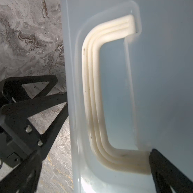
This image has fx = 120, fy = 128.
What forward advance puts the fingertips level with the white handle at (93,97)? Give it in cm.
3.1 centimetres or so.
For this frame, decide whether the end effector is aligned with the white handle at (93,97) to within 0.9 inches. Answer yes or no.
No
